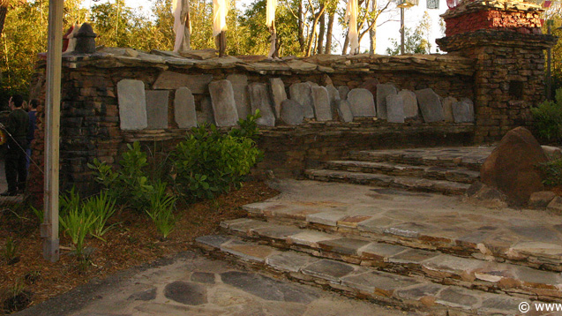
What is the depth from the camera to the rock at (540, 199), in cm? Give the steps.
Edges: (529, 196), (556, 196)
True span parallel to the image plane ≈ 25.2 cm
Span in pixels = 556 - 529 = 27 px
Focal length ≈ 460 px
Distance = focal length · true span / span in pixels = 460 · 25.2 / 27 = 429.3 cm
